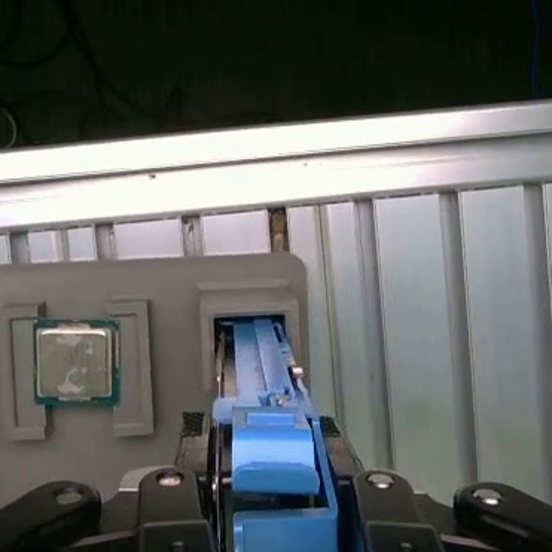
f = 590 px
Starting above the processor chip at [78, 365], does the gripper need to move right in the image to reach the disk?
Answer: yes
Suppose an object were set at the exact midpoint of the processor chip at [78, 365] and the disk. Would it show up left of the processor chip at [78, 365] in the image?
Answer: no
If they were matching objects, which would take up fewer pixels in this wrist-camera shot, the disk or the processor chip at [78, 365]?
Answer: the processor chip
